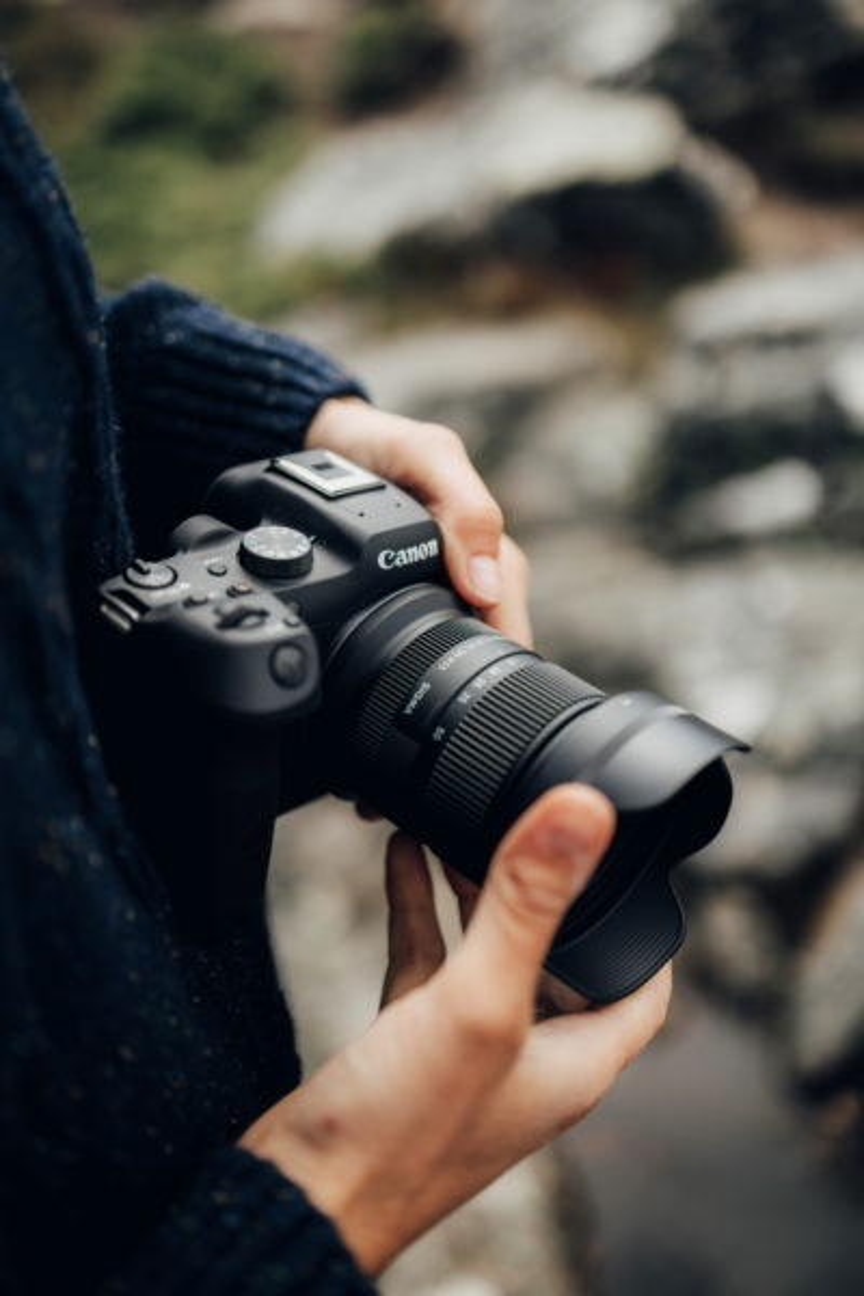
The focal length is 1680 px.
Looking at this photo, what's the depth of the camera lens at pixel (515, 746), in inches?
18.2 in or so.
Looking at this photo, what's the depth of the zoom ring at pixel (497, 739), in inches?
18.3 in or so.
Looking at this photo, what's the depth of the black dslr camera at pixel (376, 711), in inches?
19.3 in or so.
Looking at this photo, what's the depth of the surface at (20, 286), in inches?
14.1 in or so.
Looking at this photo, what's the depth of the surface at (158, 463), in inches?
21.6 in or so.
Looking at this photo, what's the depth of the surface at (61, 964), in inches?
14.2 in or so.
